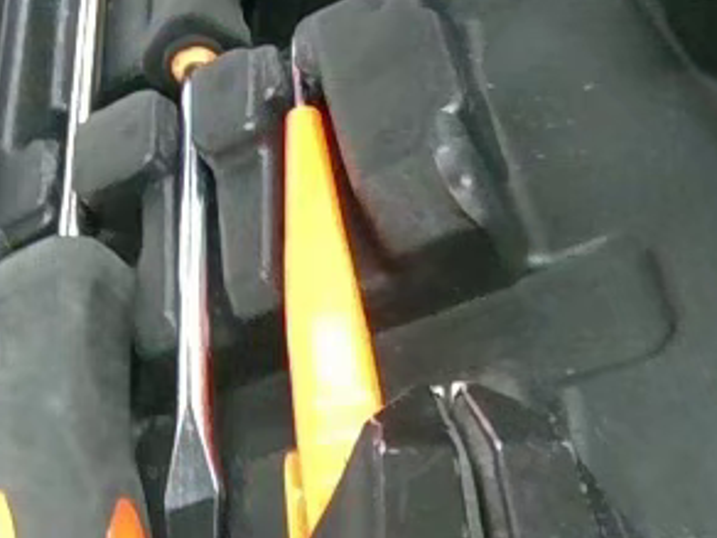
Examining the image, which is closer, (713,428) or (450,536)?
(450,536)

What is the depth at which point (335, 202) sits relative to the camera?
0.130m

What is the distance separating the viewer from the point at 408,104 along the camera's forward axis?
5.17 inches

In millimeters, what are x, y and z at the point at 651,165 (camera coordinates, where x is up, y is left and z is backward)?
(14, -39, -130)

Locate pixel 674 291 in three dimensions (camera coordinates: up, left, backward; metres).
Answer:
(-0.003, -0.039, -0.118)

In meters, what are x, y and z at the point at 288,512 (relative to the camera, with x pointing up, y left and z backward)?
(-0.028, 0.008, -0.111)

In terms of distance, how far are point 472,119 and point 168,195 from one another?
1.92 inches

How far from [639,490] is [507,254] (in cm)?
3.6

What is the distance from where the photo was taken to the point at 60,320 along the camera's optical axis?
5.17 inches

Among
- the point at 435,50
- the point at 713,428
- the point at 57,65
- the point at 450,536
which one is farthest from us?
the point at 57,65

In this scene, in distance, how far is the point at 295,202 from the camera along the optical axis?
5.13 inches

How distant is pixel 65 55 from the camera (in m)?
0.197

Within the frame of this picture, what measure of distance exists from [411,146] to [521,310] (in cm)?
2.6

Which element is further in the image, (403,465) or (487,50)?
(487,50)

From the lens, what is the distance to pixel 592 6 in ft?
0.502

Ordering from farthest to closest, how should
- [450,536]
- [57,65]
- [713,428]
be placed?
[57,65]
[713,428]
[450,536]

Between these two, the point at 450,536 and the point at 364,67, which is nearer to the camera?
the point at 450,536

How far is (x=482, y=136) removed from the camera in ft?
0.435

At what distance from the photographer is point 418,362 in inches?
5.04

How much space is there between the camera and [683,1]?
5.19 inches

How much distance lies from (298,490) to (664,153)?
0.066 m

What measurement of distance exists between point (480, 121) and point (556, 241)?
1.9cm
